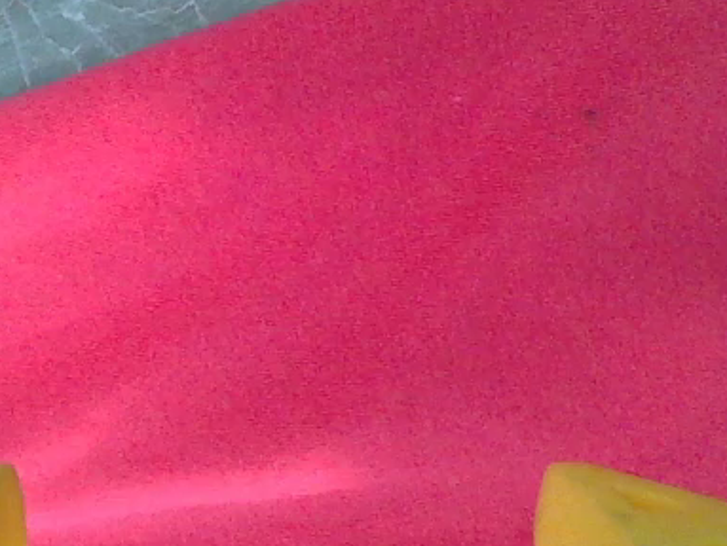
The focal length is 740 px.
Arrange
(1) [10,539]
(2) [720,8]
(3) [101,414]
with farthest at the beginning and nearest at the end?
(3) [101,414] → (2) [720,8] → (1) [10,539]

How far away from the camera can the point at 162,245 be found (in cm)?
14.4

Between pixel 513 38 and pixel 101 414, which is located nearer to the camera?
pixel 513 38

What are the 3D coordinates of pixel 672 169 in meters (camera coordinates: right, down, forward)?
(0.049, -0.017, 0.124)

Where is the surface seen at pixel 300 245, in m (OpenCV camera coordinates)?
(-0.012, -0.005, 0.138)

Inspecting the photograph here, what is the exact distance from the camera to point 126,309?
0.152 meters

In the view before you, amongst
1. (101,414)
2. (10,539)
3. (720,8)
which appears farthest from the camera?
(101,414)

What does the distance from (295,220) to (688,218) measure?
0.066 meters

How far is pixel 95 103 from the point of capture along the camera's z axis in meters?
0.137

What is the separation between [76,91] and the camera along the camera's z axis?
13.8 centimetres

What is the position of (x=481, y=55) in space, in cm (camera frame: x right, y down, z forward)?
(1.9, -3.5, 12.1)

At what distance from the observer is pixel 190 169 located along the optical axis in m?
0.136

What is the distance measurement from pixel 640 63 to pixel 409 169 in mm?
40

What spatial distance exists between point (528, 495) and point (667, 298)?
0.148ft

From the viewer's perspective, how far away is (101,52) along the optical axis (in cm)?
13.5

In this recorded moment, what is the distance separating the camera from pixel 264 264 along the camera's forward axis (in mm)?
141

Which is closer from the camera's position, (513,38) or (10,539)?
(10,539)

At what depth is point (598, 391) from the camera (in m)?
0.139

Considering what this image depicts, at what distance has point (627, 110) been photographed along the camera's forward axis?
0.122 metres

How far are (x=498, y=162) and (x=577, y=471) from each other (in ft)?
0.182

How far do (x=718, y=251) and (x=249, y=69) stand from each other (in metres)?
0.084

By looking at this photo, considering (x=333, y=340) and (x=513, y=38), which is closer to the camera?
(x=513, y=38)

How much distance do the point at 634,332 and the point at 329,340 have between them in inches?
2.13
